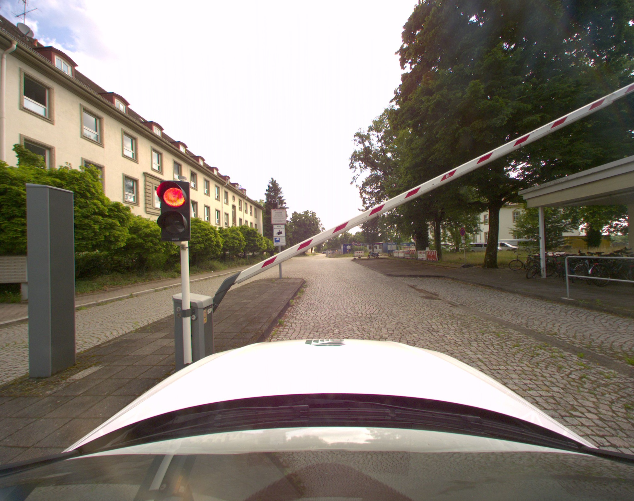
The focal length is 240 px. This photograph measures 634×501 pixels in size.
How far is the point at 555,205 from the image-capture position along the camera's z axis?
10.1 metres

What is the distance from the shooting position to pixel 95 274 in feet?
43.8

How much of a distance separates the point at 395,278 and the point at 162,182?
522 inches

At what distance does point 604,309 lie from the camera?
17.8 feet

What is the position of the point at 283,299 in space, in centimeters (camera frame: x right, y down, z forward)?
(-112, 145, 692)

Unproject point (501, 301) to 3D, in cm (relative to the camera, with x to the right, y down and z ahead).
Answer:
(532, 152, 700)

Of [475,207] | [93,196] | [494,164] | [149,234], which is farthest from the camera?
[475,207]

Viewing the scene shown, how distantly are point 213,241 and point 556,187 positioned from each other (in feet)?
68.6

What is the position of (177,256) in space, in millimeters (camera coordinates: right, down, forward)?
(-11864, 626, 19611)

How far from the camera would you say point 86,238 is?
932 centimetres

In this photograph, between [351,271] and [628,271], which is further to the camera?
[351,271]

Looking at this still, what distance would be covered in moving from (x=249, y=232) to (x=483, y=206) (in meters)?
24.7

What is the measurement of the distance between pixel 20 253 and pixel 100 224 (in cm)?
240

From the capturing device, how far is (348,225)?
3.04 meters

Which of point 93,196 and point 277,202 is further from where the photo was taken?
point 277,202

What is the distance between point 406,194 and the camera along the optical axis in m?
14.8

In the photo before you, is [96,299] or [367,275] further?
[367,275]

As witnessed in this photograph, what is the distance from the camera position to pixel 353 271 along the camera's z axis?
18726 mm

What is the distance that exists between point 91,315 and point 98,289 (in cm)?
528

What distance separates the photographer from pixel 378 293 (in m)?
8.75

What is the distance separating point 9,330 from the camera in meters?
5.92

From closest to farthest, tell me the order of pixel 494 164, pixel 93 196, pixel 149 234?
pixel 494 164
pixel 93 196
pixel 149 234

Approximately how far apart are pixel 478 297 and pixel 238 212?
40035mm
